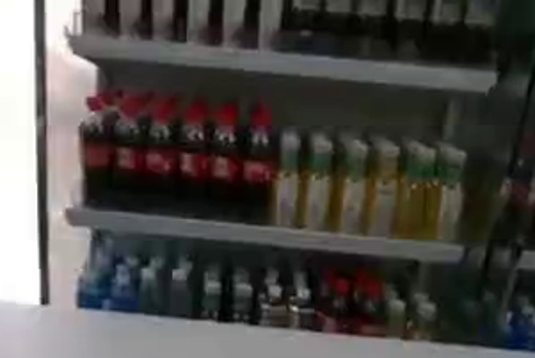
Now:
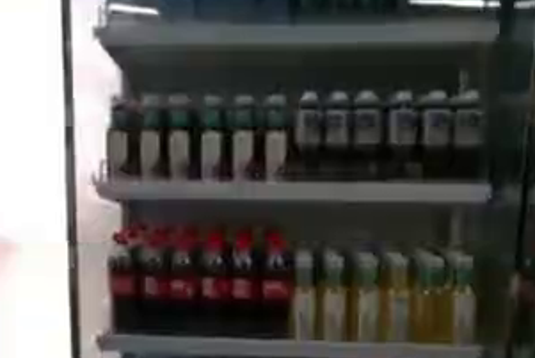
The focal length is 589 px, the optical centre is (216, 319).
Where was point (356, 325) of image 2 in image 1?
[339, 214]
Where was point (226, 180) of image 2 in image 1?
[213, 45]
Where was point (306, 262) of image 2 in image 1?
[292, 144]
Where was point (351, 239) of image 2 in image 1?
[341, 122]
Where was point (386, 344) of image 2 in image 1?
[367, 237]
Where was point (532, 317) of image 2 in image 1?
[518, 221]
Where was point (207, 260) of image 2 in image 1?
[187, 135]
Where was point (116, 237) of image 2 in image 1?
[90, 102]
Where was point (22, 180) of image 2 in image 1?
out of view
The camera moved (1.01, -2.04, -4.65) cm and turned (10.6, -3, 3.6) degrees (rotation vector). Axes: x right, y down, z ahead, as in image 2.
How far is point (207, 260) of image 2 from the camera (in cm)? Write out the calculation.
In image 1: (187, 135)
Lens distortion: small
Without the rotation = (187, 135) rotated by (-10.6, 3, -3.6) degrees = (211, 251)
Parallax in y = 251 − 260 = -9 px, too small to triangulate
Depth by eye ≈ 137.3 cm
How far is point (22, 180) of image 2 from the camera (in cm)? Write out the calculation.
In image 1: out of view, so can't triangulate
Depth by eye ≈ 201.4 cm
